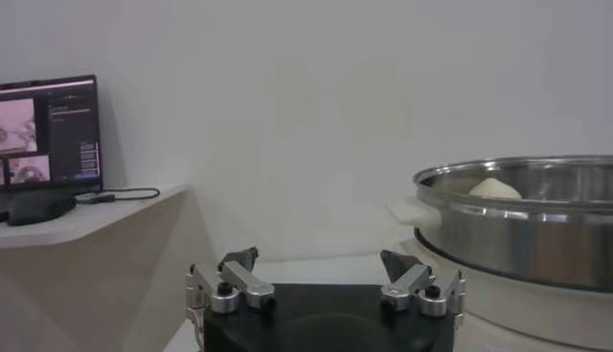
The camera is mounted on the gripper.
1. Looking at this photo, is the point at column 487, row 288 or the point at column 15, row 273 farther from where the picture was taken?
The more distant is the point at column 15, row 273.
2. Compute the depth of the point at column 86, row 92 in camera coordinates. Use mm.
Approximately 683 mm.
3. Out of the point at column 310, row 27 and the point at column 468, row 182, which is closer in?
the point at column 468, row 182
